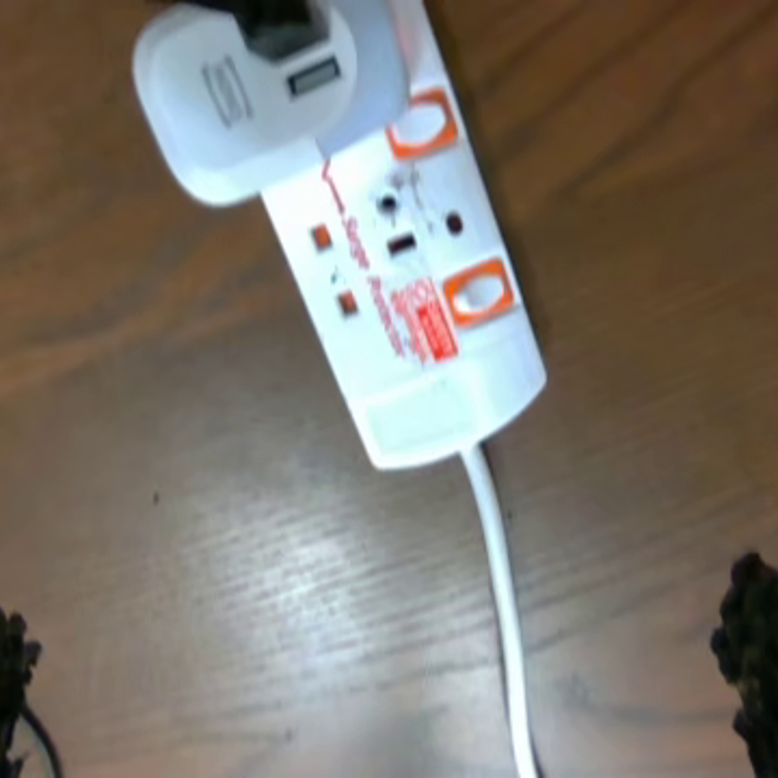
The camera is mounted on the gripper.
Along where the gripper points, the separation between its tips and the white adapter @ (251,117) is 12 cm.
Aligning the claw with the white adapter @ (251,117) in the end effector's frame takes 2 cm to the left and 6 cm up.
